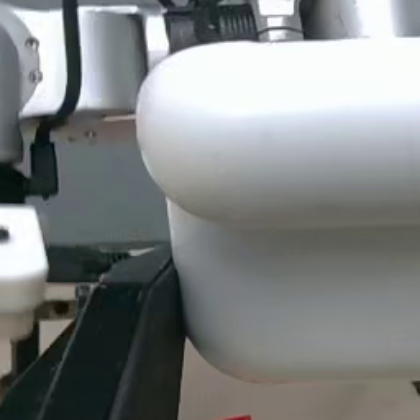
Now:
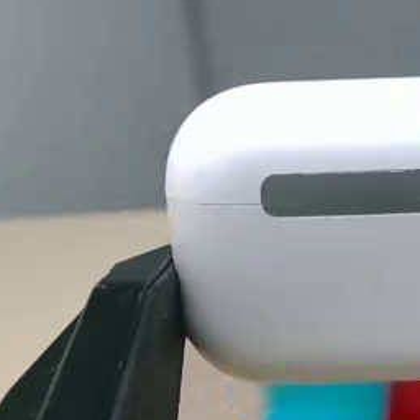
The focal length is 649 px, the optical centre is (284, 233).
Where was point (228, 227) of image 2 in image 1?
moved
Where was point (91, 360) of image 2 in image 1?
on the gripper
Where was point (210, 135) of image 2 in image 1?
moved
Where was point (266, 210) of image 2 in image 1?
moved
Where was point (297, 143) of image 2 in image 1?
moved
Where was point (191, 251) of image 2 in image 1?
moved
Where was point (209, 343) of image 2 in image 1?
on the gripper
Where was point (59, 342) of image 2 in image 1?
on the gripper
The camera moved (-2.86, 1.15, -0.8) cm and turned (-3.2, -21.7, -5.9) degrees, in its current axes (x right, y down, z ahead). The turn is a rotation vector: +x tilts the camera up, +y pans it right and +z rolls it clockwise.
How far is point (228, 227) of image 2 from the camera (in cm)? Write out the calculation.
Match in image 1: it moved, so can't triangulate
Depth ≈ 8.4 cm
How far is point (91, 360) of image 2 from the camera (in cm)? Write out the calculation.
Match in image 1: it moves with the camera, so can't triangulate
Depth ≈ 6.8 cm
